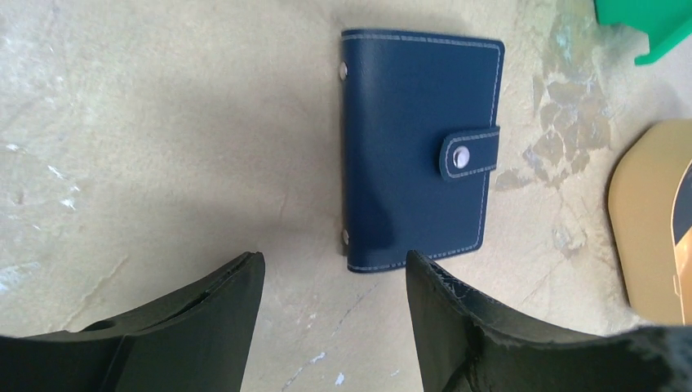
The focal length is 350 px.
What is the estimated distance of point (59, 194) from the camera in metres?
0.12

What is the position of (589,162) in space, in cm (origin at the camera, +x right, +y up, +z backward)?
(16.9, 2.6, -24.6)

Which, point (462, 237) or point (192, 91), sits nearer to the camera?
point (192, 91)

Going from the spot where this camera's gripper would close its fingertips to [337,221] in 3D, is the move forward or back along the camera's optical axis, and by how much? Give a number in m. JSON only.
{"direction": "forward", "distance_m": 0.019}

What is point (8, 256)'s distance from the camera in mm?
115

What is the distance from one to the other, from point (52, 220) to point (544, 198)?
257mm

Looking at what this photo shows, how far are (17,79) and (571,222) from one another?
305mm

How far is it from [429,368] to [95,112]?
13.6cm

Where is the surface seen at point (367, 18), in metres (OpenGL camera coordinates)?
(0.007, 0.078, -0.151)

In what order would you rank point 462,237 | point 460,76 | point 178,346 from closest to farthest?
1. point 178,346
2. point 460,76
3. point 462,237

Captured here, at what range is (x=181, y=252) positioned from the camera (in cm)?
13.9

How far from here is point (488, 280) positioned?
226 millimetres

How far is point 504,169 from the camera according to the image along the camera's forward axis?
20.9cm

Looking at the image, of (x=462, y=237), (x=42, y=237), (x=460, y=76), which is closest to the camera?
(x=42, y=237)

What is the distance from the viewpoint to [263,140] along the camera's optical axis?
0.469 feet

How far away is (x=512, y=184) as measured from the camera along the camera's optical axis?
0.707 ft

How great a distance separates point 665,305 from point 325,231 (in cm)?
29.4

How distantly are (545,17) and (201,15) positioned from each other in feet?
0.60

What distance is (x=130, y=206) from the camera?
127 millimetres

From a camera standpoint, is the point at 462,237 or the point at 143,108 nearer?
the point at 143,108

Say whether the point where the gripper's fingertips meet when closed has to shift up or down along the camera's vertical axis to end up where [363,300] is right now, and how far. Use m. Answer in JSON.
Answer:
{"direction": "down", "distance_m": 0.028}

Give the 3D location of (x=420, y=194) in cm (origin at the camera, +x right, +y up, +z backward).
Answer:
(3.2, 0.2, -16.2)

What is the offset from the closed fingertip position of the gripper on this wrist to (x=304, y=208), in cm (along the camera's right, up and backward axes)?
(-1.3, 2.1, -1.0)

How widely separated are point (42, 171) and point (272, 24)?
0.310 ft

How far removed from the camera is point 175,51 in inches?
4.82

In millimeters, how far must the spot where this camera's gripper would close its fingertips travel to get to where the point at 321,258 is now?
20

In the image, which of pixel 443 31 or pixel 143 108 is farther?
pixel 443 31
